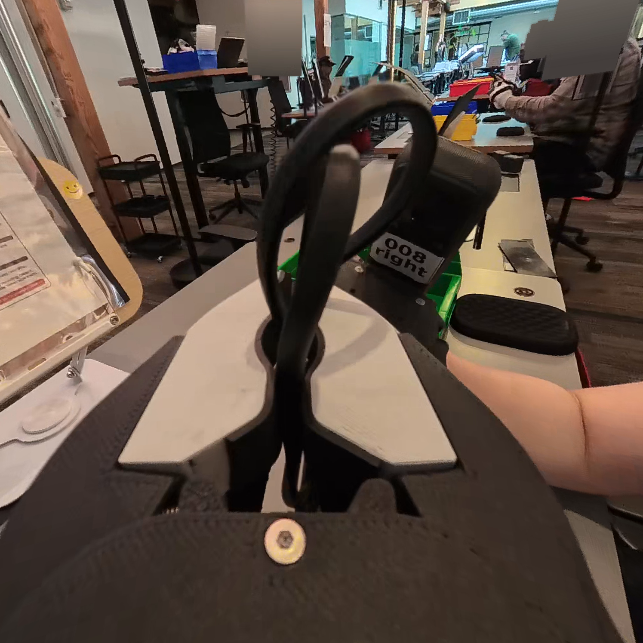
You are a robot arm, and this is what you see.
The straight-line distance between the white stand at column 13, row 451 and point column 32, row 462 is 4.1 centimeters.
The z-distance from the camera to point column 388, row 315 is 19.6 centimeters.
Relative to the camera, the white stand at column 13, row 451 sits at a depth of 44.4 centimeters.
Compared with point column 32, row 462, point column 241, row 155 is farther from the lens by 252.5 centimeters.
